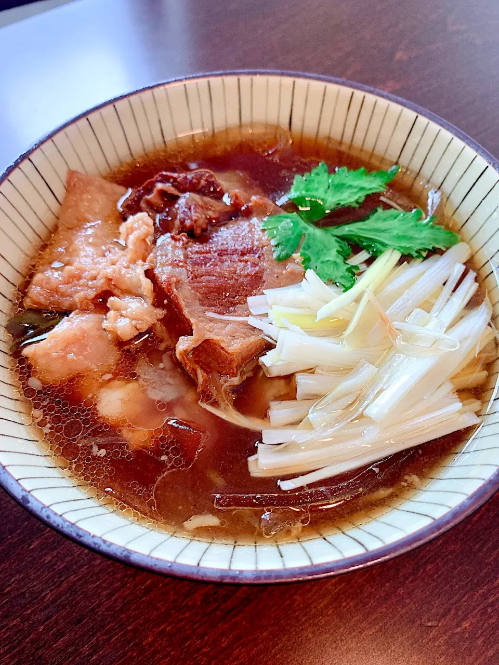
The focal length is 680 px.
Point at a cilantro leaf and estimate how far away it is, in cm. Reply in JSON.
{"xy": [396, 233], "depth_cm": 22.4}
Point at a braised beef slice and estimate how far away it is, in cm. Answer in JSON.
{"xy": [220, 293], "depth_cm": 21.6}
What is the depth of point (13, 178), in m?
0.211
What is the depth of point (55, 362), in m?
0.204
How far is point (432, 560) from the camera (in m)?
0.183
